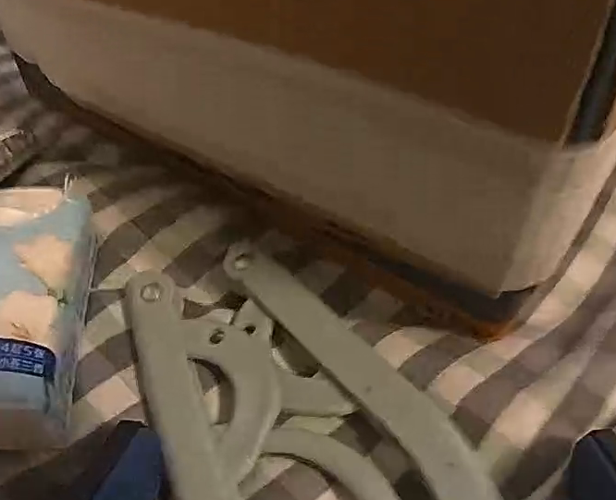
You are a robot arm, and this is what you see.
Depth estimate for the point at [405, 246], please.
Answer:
Estimated at 12.4cm.
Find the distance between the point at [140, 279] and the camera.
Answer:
The camera is 14.2cm from the point at [140, 279].
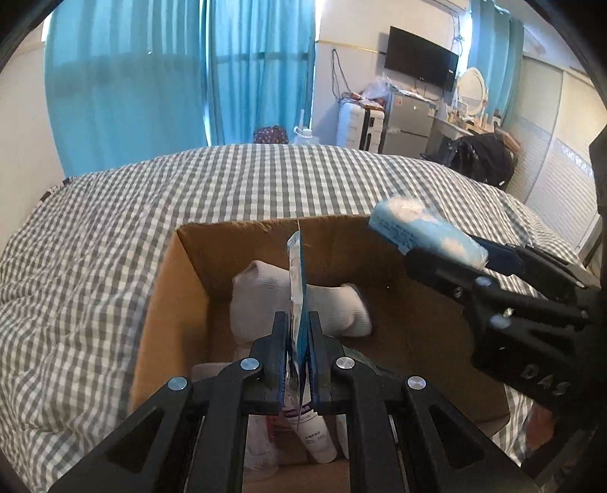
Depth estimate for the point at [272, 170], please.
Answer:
Estimated at 37.2cm.
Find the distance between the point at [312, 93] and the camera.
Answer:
The camera is 157.3cm from the point at [312, 93].
